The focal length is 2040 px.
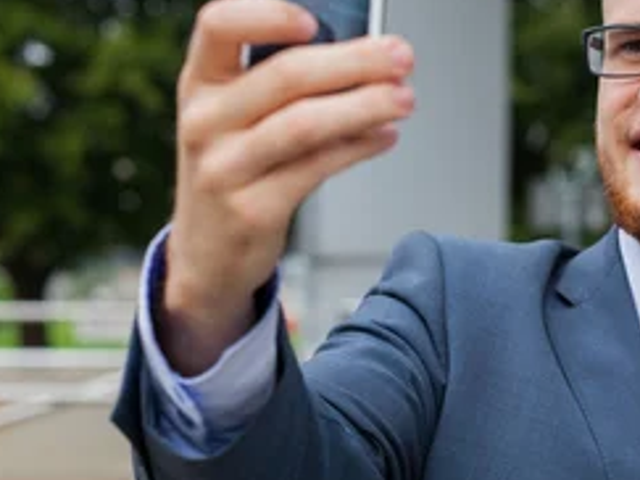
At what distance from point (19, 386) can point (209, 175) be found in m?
12.2

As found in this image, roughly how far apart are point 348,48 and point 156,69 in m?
21.0

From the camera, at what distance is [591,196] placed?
19.7 metres

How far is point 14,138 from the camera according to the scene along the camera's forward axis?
2256 cm

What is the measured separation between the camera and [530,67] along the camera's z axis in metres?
19.2

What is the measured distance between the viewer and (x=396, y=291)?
196cm

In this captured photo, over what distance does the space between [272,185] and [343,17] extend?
0.42 feet

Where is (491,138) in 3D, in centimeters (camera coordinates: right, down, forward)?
(65, -39, 775)

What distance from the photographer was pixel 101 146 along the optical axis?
2239 centimetres

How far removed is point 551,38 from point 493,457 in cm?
1713

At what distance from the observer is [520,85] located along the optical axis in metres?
19.2

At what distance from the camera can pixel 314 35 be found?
1327mm

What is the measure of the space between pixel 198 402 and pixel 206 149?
0.21m

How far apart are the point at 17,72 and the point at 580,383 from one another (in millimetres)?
19891

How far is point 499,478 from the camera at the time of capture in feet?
5.97

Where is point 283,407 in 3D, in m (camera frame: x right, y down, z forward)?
(-0.03, 0.12, 1.48)

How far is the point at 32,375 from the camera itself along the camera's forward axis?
13.4m

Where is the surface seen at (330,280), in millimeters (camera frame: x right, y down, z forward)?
(41, 157, 7837)
